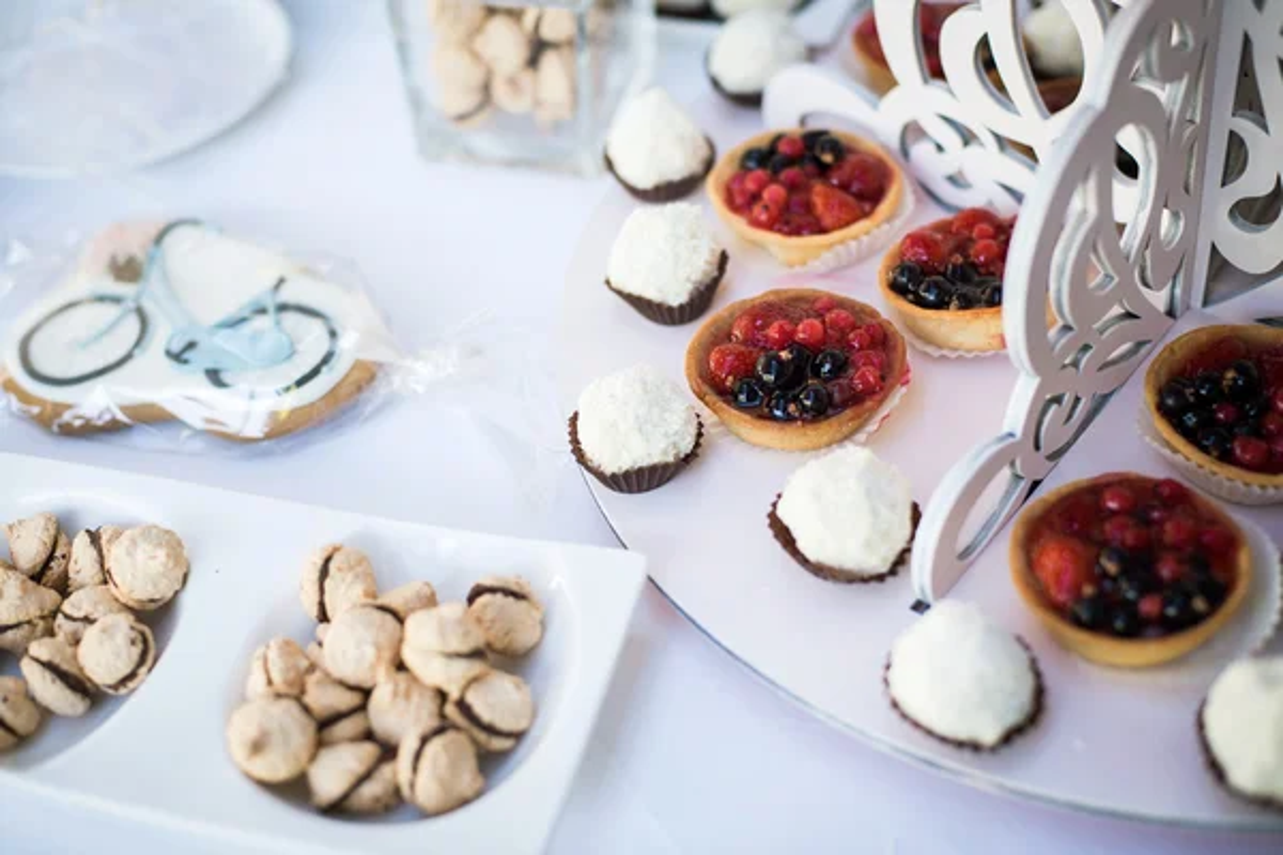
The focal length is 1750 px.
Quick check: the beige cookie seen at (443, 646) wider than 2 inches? No
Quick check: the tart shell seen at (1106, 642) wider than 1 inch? Yes
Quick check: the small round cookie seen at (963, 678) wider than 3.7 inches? No
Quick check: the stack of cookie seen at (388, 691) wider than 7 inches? No
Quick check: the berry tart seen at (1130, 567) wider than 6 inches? No
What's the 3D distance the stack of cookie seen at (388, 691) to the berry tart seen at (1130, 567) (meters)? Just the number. 0.216
